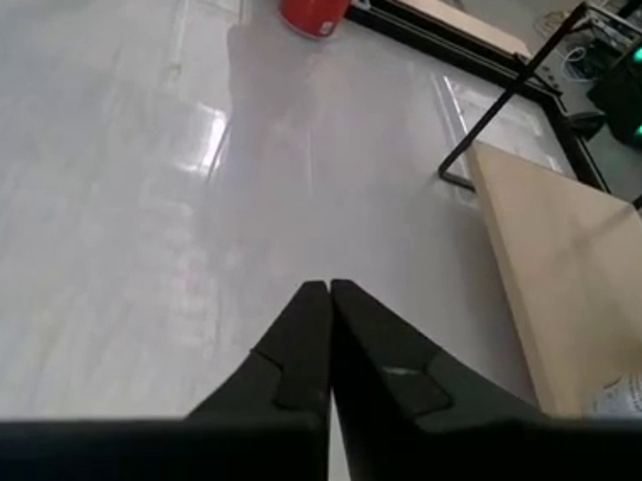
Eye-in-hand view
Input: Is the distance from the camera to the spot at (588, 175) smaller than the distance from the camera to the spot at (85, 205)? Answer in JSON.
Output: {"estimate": false}
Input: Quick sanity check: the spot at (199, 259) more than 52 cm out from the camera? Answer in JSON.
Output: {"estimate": false}
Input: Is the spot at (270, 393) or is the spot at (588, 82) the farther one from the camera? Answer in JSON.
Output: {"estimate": "spot at (588, 82)"}
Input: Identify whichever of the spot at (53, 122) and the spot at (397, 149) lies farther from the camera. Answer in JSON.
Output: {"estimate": "spot at (397, 149)"}
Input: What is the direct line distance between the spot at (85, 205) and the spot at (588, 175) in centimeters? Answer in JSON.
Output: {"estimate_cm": 56.2}
